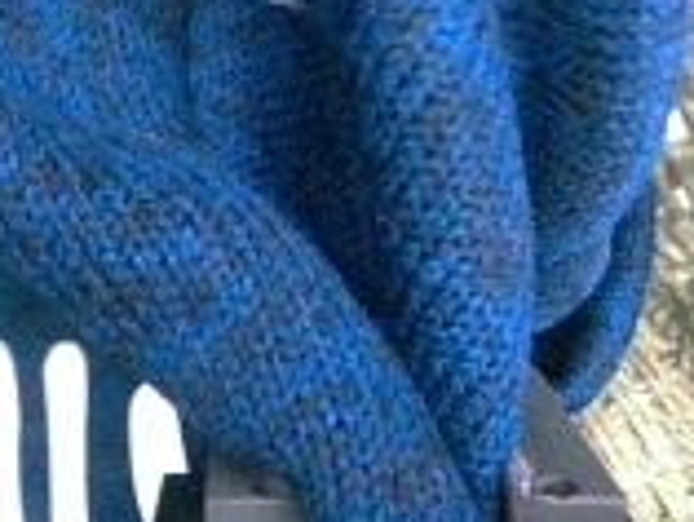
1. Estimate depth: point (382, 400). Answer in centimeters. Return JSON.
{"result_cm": 8}
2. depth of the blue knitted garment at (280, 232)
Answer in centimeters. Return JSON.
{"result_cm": 8}
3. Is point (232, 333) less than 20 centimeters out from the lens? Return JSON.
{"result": true}
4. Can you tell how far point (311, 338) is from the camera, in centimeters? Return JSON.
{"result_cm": 8}
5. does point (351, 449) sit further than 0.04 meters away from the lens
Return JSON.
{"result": true}
